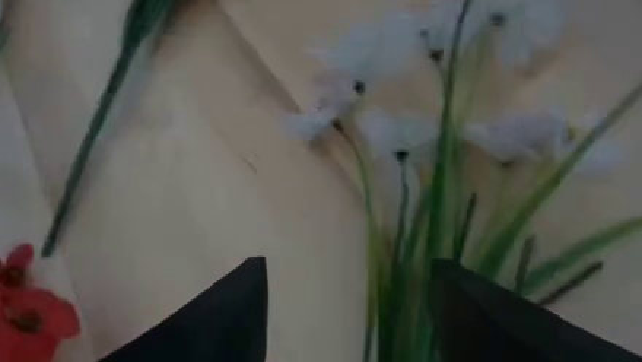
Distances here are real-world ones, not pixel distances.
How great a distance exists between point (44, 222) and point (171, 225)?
8.2 centimetres

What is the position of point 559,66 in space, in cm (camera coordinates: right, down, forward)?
(8.1, -3.9, 16.4)

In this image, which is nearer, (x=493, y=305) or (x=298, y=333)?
(x=493, y=305)

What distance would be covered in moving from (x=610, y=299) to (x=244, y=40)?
177mm

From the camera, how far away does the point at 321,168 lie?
187 millimetres

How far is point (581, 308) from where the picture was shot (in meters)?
0.142

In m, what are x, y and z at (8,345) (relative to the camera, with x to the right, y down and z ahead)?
(-0.116, 0.061, 0.169)

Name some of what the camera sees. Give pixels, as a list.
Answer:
- green stems [420,324]

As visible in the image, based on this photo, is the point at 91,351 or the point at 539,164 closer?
the point at 539,164

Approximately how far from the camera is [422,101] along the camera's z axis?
0.589ft

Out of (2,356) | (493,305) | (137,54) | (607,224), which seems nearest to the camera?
(493,305)

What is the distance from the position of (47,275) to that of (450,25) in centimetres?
21.6

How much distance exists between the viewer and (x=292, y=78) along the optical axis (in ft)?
0.673

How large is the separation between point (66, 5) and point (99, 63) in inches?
2.37

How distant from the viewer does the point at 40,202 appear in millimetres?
244

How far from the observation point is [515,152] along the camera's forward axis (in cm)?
16.1

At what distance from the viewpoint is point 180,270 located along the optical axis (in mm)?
199

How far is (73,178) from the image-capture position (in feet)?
0.786
